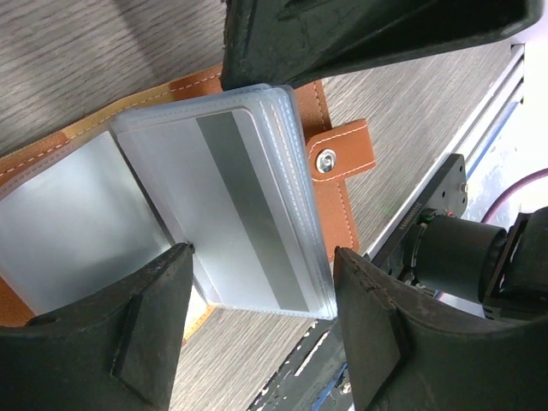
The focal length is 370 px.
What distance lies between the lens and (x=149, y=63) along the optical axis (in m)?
0.138

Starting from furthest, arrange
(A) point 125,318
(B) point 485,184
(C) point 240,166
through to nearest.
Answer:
(B) point 485,184 > (C) point 240,166 > (A) point 125,318

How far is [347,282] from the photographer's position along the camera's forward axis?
123 mm

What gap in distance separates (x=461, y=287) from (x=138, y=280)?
0.827 ft

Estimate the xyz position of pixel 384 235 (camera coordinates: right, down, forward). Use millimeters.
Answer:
(88, 24, 295)

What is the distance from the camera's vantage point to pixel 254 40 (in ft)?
0.309

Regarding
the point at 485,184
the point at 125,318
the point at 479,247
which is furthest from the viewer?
the point at 485,184

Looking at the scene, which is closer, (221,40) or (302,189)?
(302,189)

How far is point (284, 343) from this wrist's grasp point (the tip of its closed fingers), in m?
0.106

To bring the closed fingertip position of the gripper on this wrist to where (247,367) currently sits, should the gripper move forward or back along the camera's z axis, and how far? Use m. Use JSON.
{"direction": "forward", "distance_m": 0.061}

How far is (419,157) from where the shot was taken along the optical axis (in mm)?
312

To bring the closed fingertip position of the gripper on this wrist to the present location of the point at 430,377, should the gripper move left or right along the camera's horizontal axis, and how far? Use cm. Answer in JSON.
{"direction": "right", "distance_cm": 3.2}

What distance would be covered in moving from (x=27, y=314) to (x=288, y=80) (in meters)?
0.111

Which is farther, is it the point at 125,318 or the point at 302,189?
the point at 302,189

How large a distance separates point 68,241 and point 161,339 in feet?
0.137

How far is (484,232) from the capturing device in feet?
0.923

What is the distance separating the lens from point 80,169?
0.112 metres

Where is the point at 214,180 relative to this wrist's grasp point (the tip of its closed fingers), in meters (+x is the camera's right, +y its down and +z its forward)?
(-0.015, -0.027, -0.028)

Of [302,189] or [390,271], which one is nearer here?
[302,189]

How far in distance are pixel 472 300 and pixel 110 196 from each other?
262 millimetres

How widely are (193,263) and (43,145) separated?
2.73 inches

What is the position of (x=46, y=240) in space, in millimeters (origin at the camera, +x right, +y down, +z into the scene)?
(-67, 10, 106)

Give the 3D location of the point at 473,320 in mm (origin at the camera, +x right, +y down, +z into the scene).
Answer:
(38, 22, 71)

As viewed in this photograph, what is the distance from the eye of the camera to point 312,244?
4.92 inches

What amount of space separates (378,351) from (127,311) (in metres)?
0.060

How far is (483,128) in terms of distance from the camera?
1.324 feet

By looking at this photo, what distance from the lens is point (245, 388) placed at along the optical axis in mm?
212
